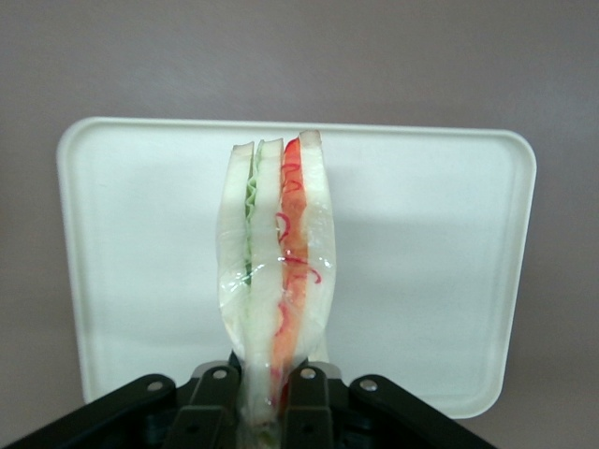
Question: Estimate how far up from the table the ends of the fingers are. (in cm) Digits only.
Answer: 15.3

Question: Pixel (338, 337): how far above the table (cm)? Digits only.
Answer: 0.0

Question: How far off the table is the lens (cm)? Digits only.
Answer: 30.3

